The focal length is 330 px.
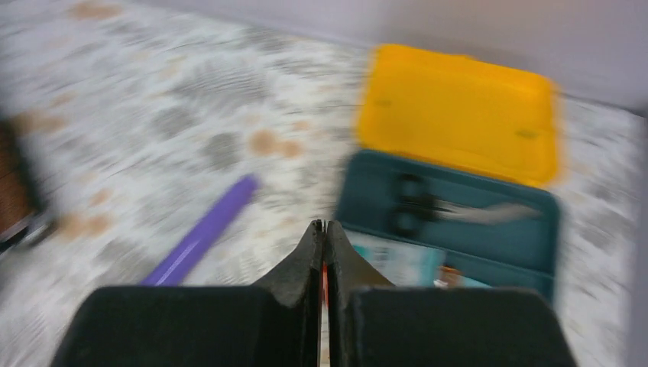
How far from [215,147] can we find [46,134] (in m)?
0.253

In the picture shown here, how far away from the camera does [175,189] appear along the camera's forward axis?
455 millimetres

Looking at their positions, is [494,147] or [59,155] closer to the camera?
[494,147]

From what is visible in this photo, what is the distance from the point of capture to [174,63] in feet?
1.656

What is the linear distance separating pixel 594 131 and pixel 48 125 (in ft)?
2.602

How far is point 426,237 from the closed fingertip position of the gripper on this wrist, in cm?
20.6

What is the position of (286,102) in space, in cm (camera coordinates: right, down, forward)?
(-6.0, -12.4, 48.4)

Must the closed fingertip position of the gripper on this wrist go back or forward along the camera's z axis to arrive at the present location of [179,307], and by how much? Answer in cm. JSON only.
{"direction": "back", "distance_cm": 11.7}

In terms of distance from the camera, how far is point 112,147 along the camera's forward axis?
0.472 metres

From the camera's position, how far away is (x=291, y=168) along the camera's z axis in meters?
0.459

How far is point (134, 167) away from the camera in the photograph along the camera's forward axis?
46.4 cm

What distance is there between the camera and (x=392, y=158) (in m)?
0.326

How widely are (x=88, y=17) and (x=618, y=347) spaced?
88.5cm

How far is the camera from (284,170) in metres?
0.458

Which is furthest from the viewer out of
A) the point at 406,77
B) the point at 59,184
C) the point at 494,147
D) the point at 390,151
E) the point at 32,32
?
the point at 32,32

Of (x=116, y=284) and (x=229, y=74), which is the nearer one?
(x=116, y=284)

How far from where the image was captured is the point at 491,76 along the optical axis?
410 mm

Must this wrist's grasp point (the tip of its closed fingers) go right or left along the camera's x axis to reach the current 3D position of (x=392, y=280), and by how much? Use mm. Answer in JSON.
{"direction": "right", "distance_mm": 61}

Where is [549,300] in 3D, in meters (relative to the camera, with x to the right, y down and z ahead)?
(0.199, 0.101, 0.292)

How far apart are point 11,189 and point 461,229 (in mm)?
552

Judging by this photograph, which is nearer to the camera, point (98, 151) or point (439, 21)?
point (439, 21)

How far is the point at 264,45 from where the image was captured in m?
0.510

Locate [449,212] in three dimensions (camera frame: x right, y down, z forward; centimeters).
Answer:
(12.3, 2.5, 33.1)

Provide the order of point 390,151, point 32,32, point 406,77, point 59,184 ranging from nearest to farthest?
1. point 390,151
2. point 406,77
3. point 59,184
4. point 32,32

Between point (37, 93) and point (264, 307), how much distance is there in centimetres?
65.3

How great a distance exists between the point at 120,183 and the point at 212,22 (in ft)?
0.937

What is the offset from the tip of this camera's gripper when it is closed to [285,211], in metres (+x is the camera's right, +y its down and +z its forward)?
(-0.055, 0.014, 0.295)
